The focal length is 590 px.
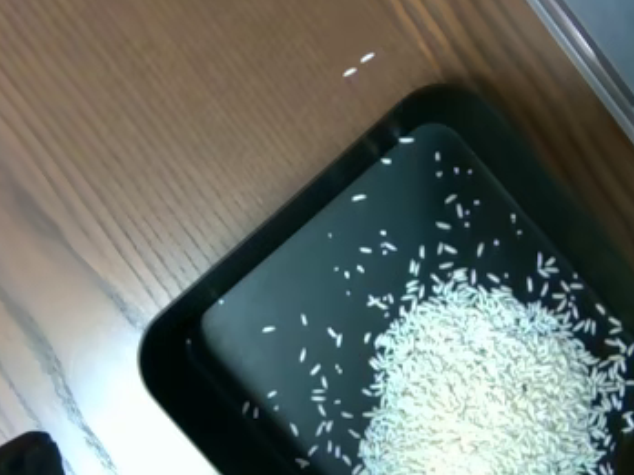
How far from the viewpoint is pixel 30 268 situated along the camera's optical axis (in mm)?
298

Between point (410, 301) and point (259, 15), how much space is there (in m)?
0.154

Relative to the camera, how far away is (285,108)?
0.285 metres

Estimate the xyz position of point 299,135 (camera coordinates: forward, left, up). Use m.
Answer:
(0.285, 0.008, 0.049)

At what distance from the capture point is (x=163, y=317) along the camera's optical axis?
278 millimetres

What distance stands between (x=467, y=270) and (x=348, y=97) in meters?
0.099

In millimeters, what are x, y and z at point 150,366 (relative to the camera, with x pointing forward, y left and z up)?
(280, 78, -61)

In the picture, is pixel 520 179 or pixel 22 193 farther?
pixel 22 193

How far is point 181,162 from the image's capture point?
0.950 ft

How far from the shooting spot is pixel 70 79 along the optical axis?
29.2 centimetres

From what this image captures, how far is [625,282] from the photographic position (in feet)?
0.895

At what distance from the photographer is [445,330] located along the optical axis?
0.280 m

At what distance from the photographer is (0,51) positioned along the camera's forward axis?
0.295m

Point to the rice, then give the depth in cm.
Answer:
(487,406), 28.0 cm

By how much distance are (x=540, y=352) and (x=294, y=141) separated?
15.5 cm

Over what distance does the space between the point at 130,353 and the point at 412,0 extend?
0.219 metres
